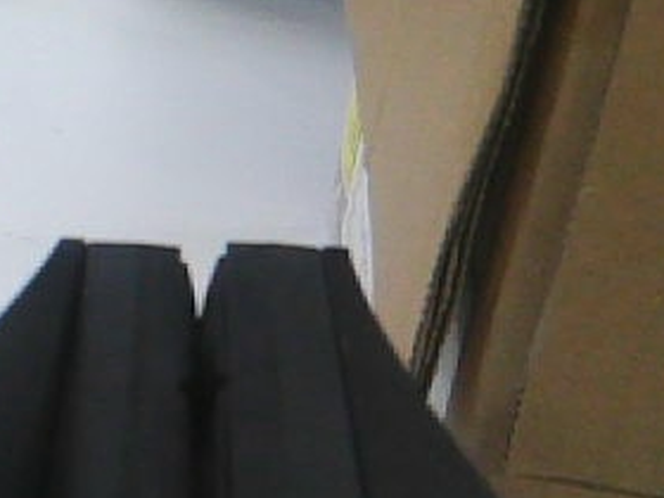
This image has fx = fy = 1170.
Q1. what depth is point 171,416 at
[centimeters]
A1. 8.7 centimeters

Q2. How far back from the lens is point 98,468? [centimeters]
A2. 8.1 centimeters

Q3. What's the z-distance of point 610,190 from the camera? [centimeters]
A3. 17.3 centimeters

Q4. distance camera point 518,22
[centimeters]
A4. 16.8 centimeters

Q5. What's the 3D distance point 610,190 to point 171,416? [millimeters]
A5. 101 millimeters

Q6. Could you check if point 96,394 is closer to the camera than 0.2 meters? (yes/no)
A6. Yes

